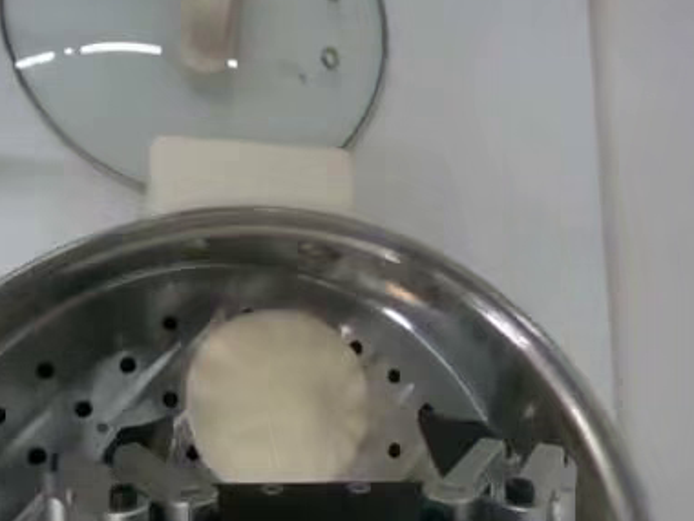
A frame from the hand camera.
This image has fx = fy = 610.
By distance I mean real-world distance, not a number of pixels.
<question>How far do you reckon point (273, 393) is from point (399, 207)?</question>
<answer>24.7 centimeters</answer>
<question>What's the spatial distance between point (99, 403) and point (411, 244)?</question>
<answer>13.7 centimeters</answer>
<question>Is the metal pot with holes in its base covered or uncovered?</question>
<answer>Uncovered</answer>
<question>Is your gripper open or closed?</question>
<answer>Your gripper is open, with its two fingers spread apart.</answer>
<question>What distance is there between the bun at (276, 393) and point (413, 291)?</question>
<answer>6.4 centimeters</answer>
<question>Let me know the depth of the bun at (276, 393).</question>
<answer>21.8 centimeters</answer>
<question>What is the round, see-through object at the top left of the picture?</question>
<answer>It is a glass lid with a metal rim and a beige handle.</answer>
